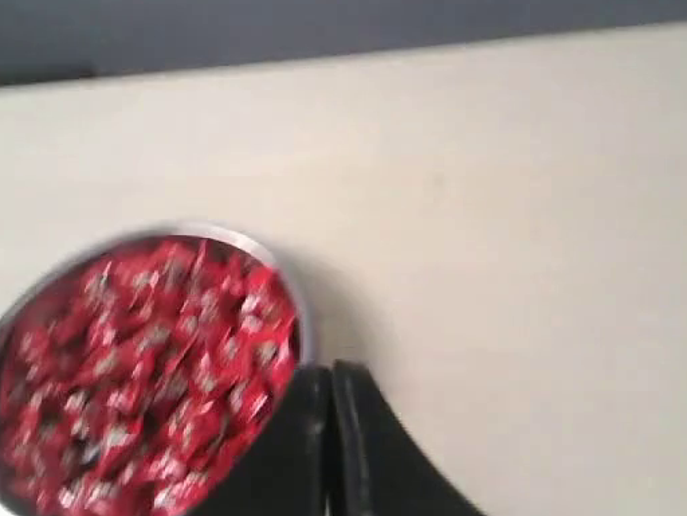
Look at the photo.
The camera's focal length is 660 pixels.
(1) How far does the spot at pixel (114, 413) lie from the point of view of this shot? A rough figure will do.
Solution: 40cm
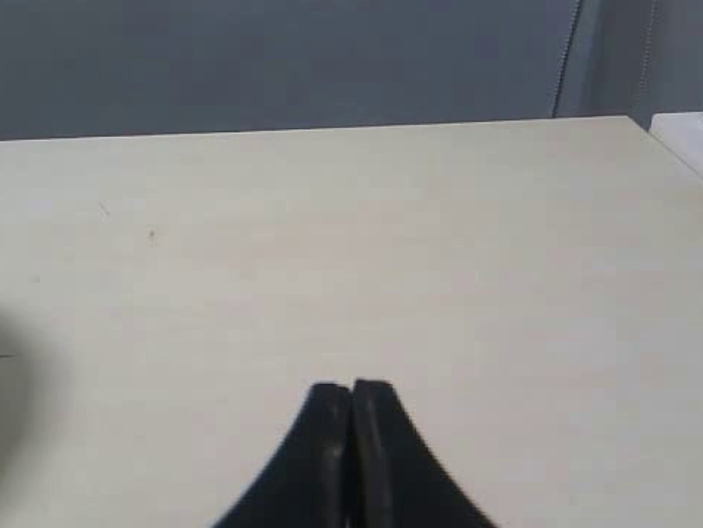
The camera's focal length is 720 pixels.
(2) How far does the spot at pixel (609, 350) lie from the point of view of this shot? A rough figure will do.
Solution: 42cm
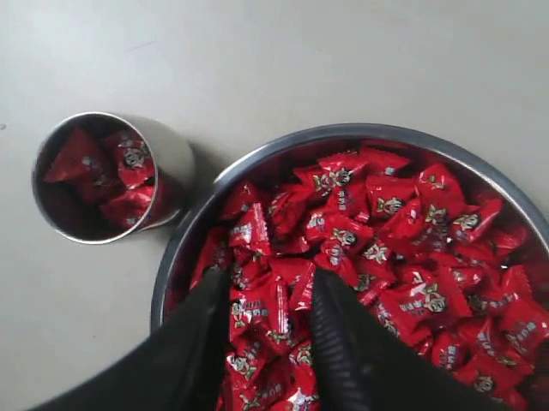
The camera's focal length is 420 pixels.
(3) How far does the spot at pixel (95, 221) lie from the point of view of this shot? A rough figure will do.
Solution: 23cm
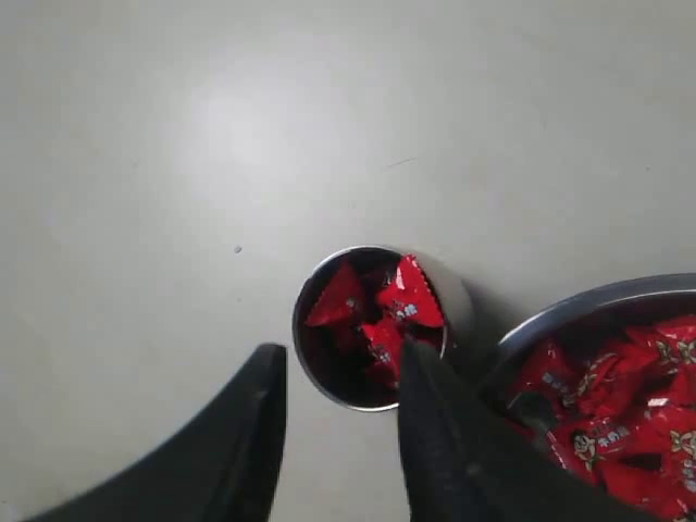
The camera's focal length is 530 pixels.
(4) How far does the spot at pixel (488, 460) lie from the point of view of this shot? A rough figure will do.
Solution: 7cm
